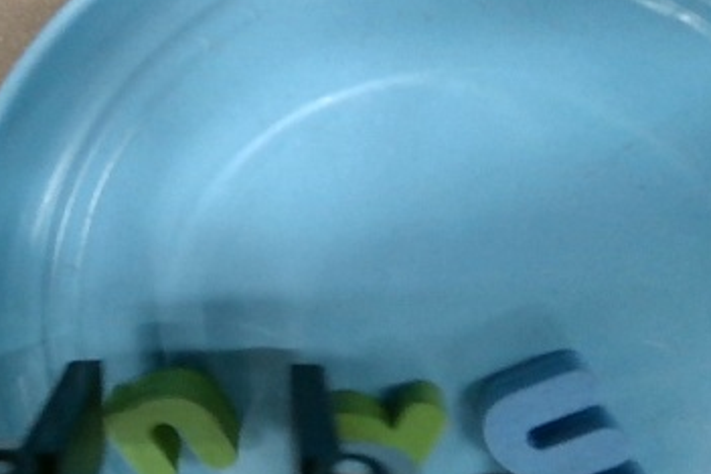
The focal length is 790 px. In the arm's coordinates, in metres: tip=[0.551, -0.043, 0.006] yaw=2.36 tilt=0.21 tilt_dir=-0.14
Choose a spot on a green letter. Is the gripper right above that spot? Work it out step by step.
Green letter: pixel (169, 408)
Where the gripper would land: (192, 435)
Error right in the picture ≈ -0.004 m
Error up in the picture ≈ 0.009 m
Picture right, in the arm's axes = (cos(yaw), sin(yaw)) = (cos(2.36), sin(2.36)) = (-0.710, 0.704)
Picture up, in the arm's axes = (-sin(yaw), cos(yaw)) = (-0.704, -0.710)
Move = error right * picture right + error up * picture up = -0.004 * (-0.710, 0.704) + 0.009 * (-0.704, -0.710) = (-0.003, -0.009) m
Target = tip + move = (0.551, -0.043) + (-0.003, -0.009) = (0.548, -0.052) m
Length of the move = sqrt((-0.003)^2 + (-0.009)^2) = 0.009 m
Lined up (within 0.02 m)? 0.009 < 0.02, so yes
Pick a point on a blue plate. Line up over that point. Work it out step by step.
Blue plate: pixel (444, 108)
Where the gripper would land: (192, 435)
Error right in the picture ≈ 0.049 m
Error up in the picture ≈ 0.068 m
Picture right, in the arm's axes = (cos(yaw), sin(yaw)) = (cos(2.36), sin(2.36)) = (-0.710, 0.704)
Picture up, in the arm's axes = (-sin(yaw), cos(yaw)) = (-0.704, -0.710)
Move = error right * picture right + error up * picture up = 0.049 * (-0.710, 0.704) + 0.068 * (-0.704, -0.710) = (-0.083, -0.014) m
Target = tip + move = (0.551, -0.043) + (-0.083, -0.014) = (0.468, -0.057) m
Length of the move = sqrt((-0.083)^2 + (-0.014)^2) = 0.084 m
Lined up before moving (within 0.02 m)? 0.084 >= 0.02, so no
